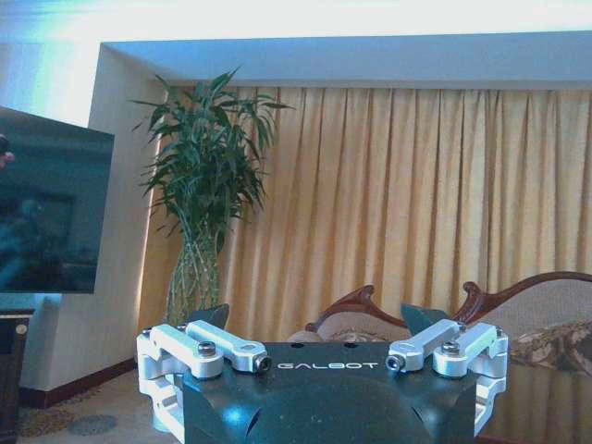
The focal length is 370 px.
ok so pixel x=361, y=44 and pixel x=528, y=260, which one is further away from the camera in this shot
Pixel x=528, y=260.

need distance pixel x=361, y=44 to pixel x=67, y=369
I need it in m.
2.64 m.

What's the distance between pixel x=528, y=260 and pixel x=213, y=48 in m?
2.52 m.

What is the distance between pixel x=332, y=295 and pixel x=157, y=166, measured point to point in m?
1.48 m.

